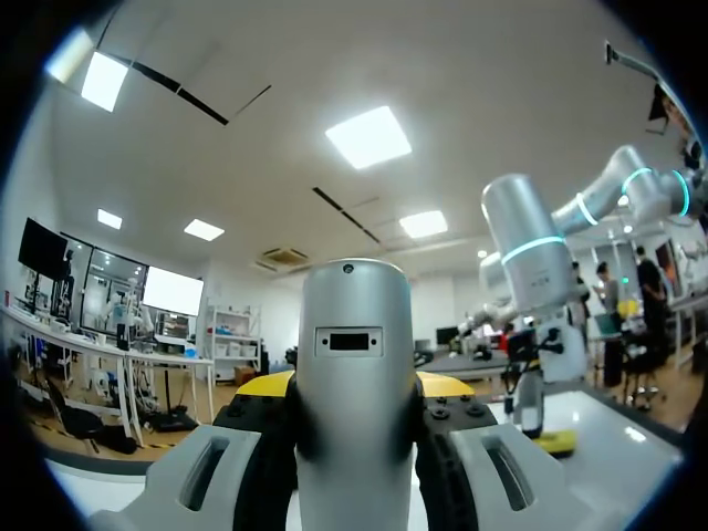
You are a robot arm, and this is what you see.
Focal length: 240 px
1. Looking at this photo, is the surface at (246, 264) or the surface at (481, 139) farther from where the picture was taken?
The surface at (246, 264)
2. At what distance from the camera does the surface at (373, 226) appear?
Roughly 3.46m
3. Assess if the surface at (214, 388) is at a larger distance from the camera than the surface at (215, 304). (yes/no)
No
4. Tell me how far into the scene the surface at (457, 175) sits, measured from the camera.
Roughly 2.33m
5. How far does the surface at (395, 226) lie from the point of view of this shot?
Roughly 3.47m
